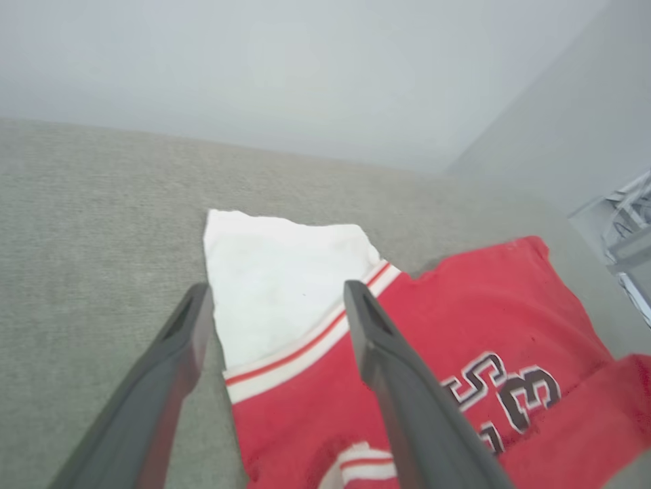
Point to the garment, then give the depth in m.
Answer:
(481,319), 0.321 m

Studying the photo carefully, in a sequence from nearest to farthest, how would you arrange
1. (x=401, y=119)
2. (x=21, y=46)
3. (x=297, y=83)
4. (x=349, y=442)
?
(x=349, y=442) < (x=21, y=46) < (x=297, y=83) < (x=401, y=119)

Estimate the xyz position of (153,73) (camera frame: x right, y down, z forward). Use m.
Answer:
(-0.207, -0.208, 0.371)

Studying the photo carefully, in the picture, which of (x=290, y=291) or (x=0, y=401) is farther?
(x=290, y=291)

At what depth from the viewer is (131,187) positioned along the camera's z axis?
9.32 inches

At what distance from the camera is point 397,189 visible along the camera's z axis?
1.341 feet

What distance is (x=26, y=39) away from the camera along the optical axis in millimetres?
290

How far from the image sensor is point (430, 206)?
41.7 centimetres

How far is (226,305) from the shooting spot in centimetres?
20.9

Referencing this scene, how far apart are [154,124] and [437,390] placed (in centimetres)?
47.8

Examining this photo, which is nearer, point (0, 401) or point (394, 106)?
point (0, 401)

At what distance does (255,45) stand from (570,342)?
1.603 ft

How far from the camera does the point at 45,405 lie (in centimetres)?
14.1

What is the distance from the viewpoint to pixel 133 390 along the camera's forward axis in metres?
0.063

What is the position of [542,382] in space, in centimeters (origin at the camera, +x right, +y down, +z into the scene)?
(19.1, 12.2, 31.5)

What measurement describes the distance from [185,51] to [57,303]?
328mm

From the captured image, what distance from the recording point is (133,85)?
37.2 centimetres

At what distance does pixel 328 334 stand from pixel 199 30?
36.0 centimetres
